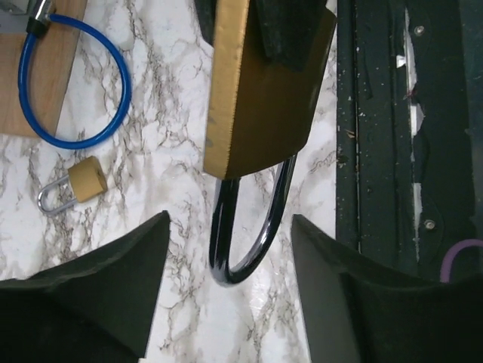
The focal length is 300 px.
In the pointing direction, the distance still to close between the jaws and the marble at x=250, y=321 is 24 mm.
Lining my fingers up with the brass padlock at x=86, y=178 takes a sideways move of 221 mm to the left.
The range from the camera to the brass padlock at x=86, y=178 is 426 mm.
The arm's lateral step to align the jaws with the marble at x=250, y=321 is 16 mm to the right.
